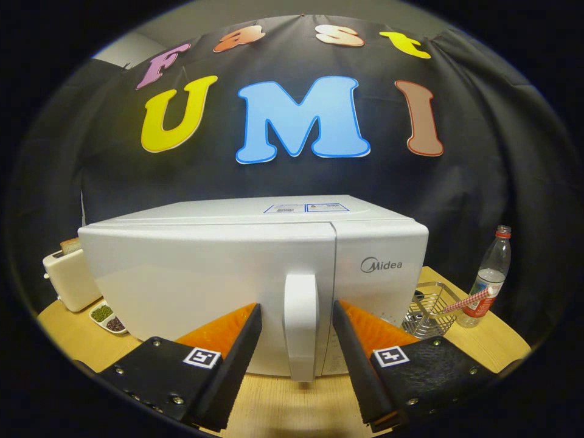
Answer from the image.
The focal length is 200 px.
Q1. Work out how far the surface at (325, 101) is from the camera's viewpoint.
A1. 43 cm

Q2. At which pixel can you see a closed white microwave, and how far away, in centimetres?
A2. (196, 274), 13 cm

